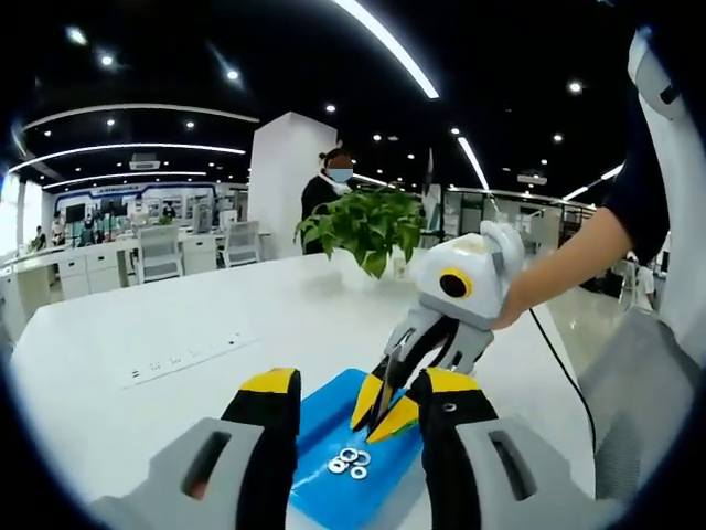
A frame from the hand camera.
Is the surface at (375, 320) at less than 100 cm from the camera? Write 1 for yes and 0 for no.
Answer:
1
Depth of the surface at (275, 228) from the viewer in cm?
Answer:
308.5 cm or so.
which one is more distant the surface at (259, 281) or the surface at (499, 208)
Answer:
Looks like the surface at (499, 208).
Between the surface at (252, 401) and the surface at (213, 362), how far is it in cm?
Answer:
They're about 31.9 cm apart.
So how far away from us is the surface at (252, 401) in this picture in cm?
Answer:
I'd estimate 7.1 cm.
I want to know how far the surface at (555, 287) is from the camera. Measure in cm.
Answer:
18.8 cm from the camera.
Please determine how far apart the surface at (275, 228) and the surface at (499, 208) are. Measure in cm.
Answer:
Somewhere around 494.2 cm.
